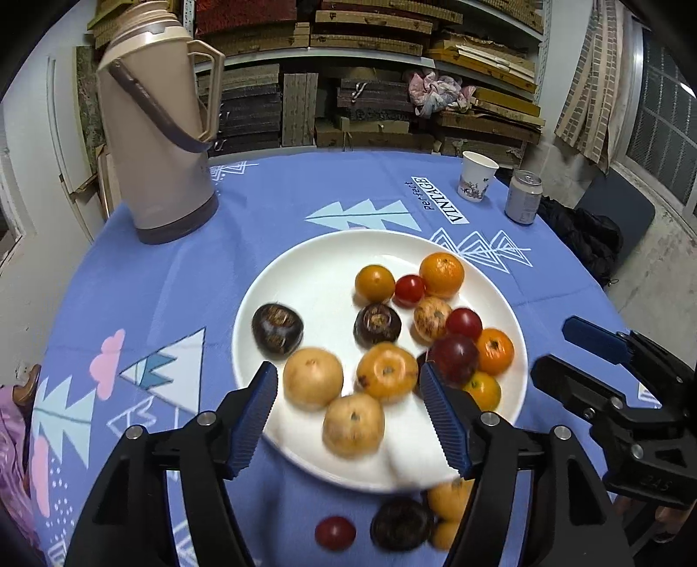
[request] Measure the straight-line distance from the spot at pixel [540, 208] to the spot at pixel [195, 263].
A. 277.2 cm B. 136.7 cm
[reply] B
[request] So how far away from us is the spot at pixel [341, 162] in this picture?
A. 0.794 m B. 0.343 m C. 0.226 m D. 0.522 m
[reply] D
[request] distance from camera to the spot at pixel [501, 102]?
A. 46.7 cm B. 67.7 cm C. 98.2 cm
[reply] C
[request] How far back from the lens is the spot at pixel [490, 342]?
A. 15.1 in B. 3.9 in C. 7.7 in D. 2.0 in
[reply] C
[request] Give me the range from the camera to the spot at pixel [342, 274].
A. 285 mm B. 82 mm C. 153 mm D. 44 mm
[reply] A
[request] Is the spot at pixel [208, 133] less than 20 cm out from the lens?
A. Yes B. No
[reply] B
